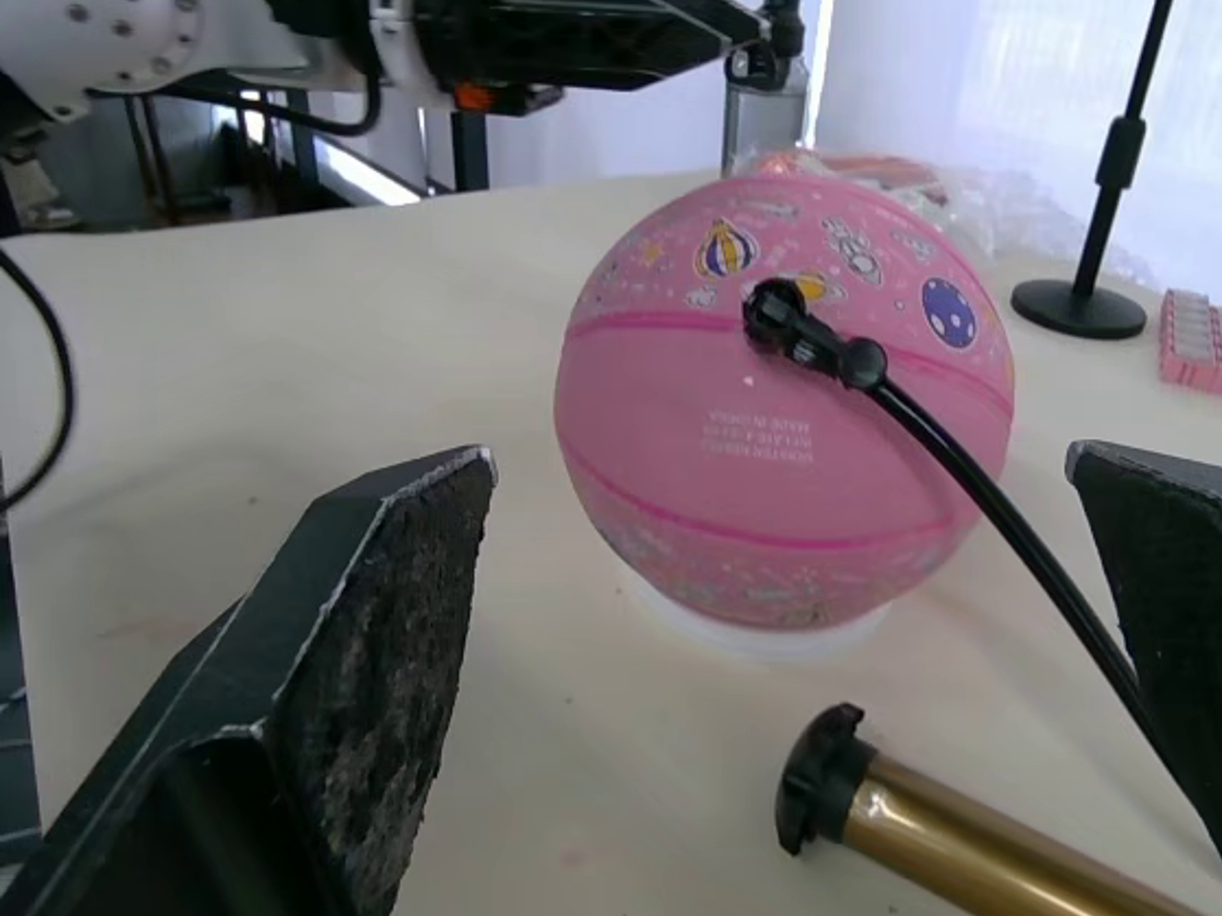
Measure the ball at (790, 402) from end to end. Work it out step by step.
Real span ≈ 15.9 cm
Opposite edges: (556, 402), (1013, 402)
Span in the image = 1013 - 556 = 457 px
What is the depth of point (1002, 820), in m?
0.244
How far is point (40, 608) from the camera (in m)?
0.315
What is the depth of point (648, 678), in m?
0.304
